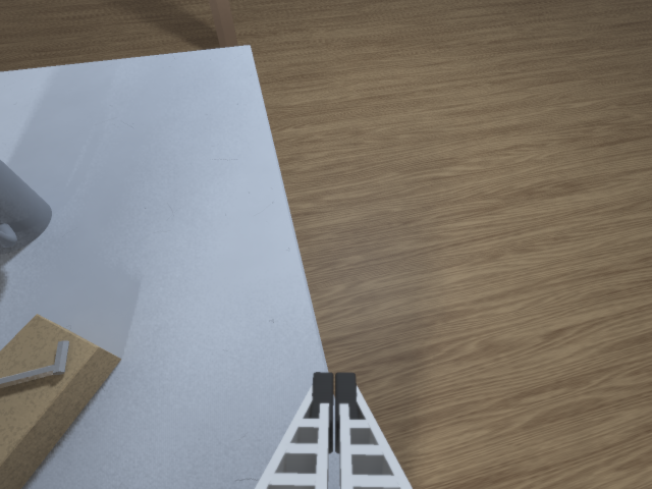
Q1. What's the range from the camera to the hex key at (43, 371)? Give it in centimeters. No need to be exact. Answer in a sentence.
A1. The depth is 20 cm.

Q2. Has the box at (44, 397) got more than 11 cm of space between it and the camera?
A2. yes

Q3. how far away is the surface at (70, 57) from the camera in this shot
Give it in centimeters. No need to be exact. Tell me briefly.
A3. Roughly 208 cm.

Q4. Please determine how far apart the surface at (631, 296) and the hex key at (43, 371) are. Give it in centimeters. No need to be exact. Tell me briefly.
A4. Looks like 164 cm.

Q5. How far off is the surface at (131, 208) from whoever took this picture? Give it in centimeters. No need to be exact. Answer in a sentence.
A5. That's 31 cm.

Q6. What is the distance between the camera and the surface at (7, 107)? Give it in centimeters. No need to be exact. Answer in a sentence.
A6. The camera is 40 cm from the surface at (7, 107).

